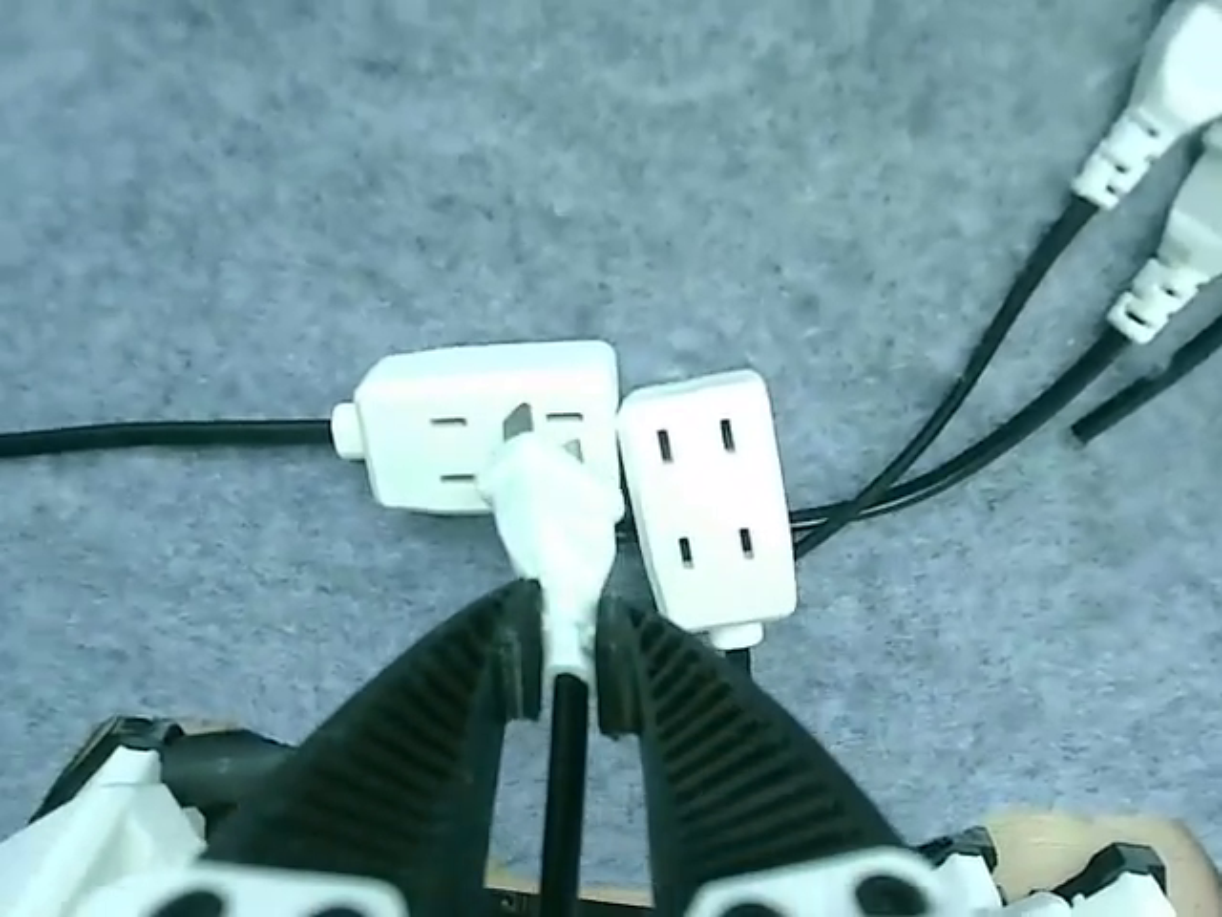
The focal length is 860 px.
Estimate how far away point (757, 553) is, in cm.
17.1
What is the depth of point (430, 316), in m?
0.17
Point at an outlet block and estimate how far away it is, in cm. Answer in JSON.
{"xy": [451, 430], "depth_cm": 16.2}
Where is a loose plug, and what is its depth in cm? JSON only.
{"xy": [1150, 115], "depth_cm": 15.6}
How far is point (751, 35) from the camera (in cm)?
15.2
